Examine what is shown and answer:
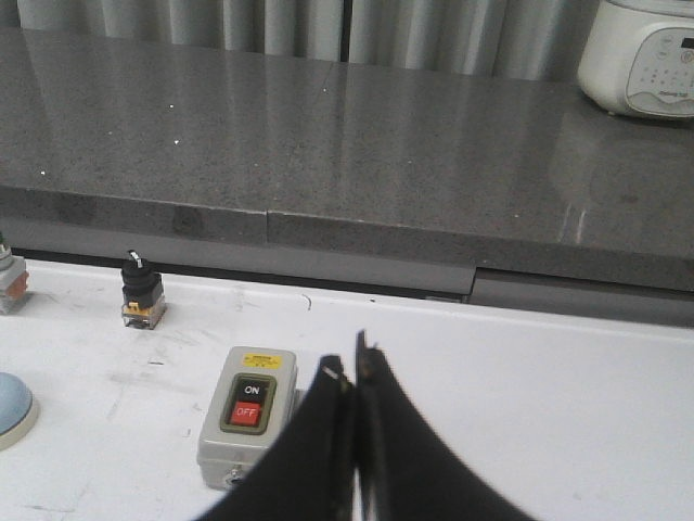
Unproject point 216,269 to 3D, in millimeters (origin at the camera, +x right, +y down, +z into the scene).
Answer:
(-142, 24, 598)

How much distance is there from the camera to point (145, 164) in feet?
1.988

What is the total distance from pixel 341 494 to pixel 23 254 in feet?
2.133

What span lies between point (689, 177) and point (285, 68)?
66.4cm

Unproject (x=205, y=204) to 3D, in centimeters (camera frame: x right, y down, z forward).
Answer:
(-14.0, -4.4, 54.1)

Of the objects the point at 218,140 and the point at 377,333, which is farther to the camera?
the point at 218,140

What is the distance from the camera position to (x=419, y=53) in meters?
1.045

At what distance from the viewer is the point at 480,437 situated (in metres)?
0.443

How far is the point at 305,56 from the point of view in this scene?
1095mm

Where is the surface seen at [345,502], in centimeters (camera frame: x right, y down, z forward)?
(0.0, 3.1, 6.5)

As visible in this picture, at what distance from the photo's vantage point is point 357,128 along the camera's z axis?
2.485 ft

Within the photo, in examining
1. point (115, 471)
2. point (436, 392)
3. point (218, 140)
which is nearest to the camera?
point (115, 471)

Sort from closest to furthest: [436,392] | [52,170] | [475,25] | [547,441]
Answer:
[547,441]
[436,392]
[52,170]
[475,25]

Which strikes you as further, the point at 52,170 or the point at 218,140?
the point at 218,140

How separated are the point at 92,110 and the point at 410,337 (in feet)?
1.745

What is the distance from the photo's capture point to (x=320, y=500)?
63 millimetres

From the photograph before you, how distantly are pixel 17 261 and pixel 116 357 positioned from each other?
0.139m

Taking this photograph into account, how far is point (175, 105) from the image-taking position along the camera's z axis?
77.1 cm

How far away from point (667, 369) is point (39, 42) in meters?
1.108

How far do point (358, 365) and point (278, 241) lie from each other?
18.12 inches

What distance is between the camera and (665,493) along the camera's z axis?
1.353 ft

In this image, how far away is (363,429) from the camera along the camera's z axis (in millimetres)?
86

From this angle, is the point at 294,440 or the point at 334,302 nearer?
the point at 294,440
